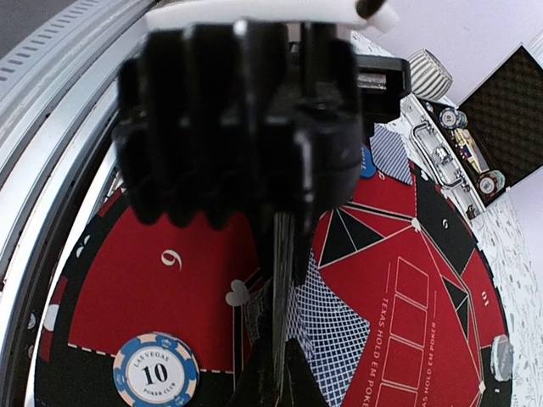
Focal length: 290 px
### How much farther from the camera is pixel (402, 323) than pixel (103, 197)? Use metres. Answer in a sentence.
Pixel (402, 323) is 0.034 m farther back.

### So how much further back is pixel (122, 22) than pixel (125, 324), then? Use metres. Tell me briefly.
Just about 0.109 m.

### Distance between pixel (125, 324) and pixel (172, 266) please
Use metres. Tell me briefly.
0.042 m

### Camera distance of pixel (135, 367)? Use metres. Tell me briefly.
0.106 m from the camera.

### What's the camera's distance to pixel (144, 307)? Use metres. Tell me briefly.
0.134 m or so.

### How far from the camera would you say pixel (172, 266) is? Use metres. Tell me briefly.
Roughly 0.152 m from the viewpoint.

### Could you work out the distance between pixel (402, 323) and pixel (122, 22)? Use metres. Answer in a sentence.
My estimate is 0.388 m.

